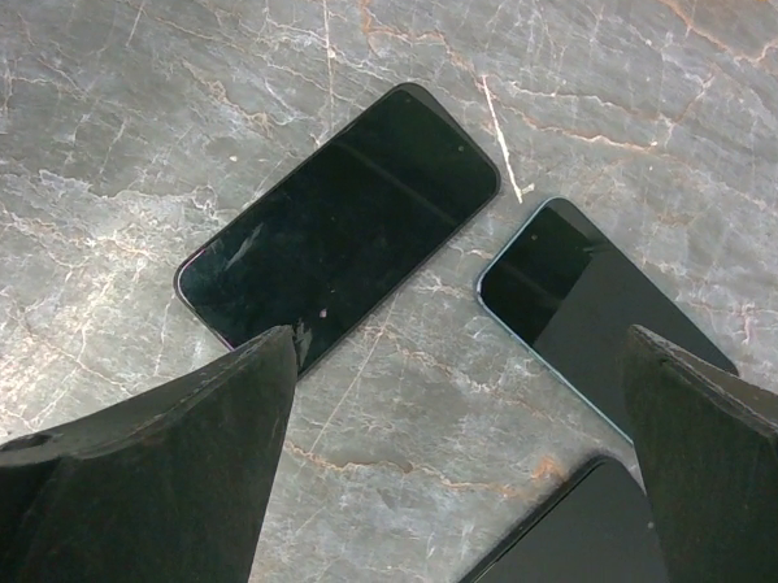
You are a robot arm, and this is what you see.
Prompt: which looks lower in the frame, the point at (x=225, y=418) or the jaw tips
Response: The point at (x=225, y=418).

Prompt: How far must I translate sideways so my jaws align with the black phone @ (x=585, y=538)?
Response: 6.1 centimeters right.

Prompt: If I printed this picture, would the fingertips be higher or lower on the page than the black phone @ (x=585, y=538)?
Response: Higher.

